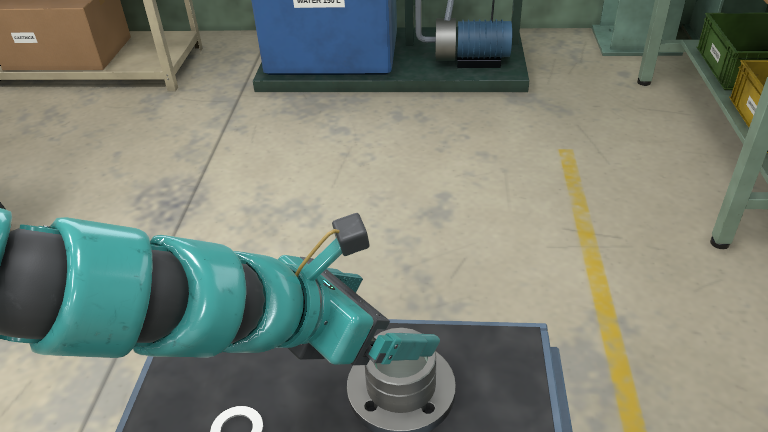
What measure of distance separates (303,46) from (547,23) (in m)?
1.353

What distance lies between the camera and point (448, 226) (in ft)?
7.671

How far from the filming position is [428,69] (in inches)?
122.81

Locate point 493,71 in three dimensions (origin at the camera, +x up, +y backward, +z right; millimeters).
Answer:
(661, -3079, 501)

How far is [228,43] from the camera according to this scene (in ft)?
11.691

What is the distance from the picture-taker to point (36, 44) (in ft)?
10.144

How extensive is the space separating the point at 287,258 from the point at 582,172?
2.126 m

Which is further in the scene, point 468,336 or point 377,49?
point 377,49

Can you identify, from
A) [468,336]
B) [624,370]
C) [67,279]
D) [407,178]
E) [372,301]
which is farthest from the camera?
[407,178]

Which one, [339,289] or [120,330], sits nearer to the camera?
[120,330]

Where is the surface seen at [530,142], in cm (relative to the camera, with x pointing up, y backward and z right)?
(29.8, -272.3, 59.3)

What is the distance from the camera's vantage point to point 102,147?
2820mm

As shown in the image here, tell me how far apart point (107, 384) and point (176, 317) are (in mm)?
1599

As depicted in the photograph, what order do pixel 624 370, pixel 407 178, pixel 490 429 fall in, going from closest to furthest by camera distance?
pixel 490 429, pixel 624 370, pixel 407 178

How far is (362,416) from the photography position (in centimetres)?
74.0

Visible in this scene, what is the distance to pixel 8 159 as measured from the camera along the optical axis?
109.30 inches

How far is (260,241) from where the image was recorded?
91.15 inches

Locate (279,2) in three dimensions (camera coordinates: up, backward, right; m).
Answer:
(0.918, -2.893, -0.449)

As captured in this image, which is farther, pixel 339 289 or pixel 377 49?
pixel 377 49

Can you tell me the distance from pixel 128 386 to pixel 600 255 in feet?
4.897

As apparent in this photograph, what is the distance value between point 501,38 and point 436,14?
654 millimetres

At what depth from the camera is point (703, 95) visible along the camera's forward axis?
2.957 meters

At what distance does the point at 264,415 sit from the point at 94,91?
9.390 feet
